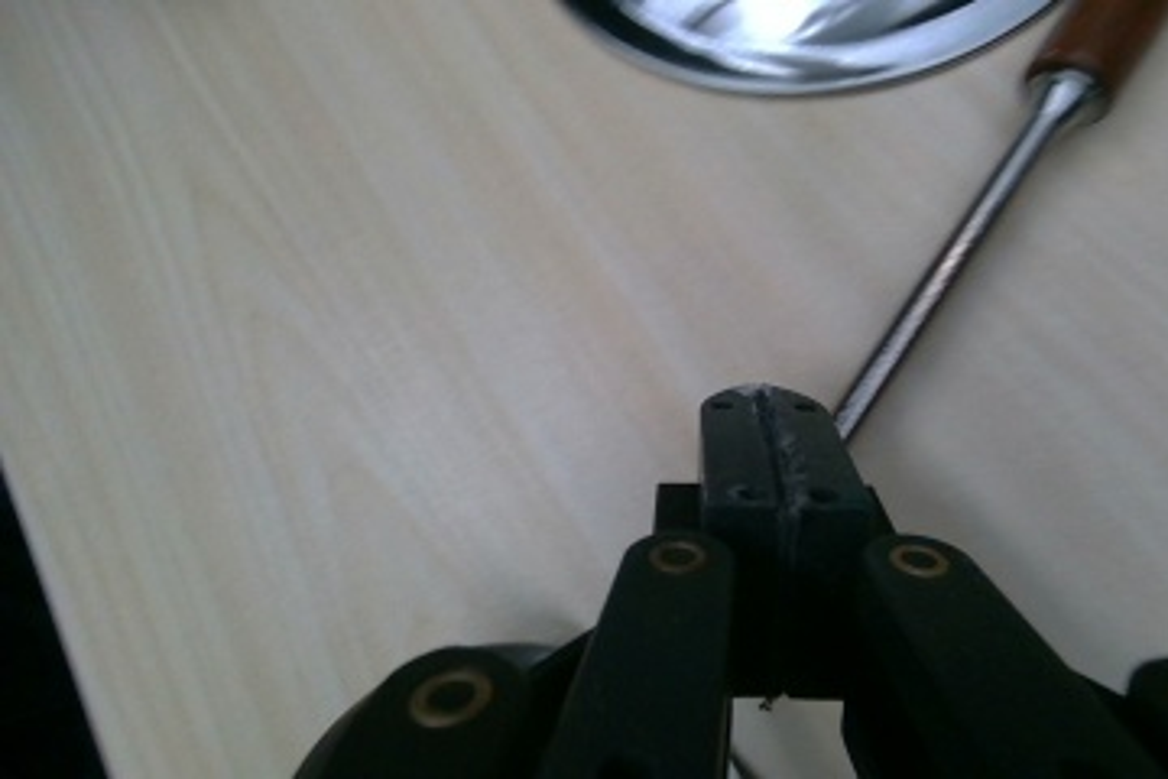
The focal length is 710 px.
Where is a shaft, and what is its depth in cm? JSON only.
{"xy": [1069, 89], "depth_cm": 13.5}
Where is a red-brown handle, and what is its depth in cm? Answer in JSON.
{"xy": [1075, 47], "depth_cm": 13.4}
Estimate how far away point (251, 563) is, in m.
0.15
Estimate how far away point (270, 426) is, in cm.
15.6
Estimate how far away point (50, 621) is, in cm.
15.4
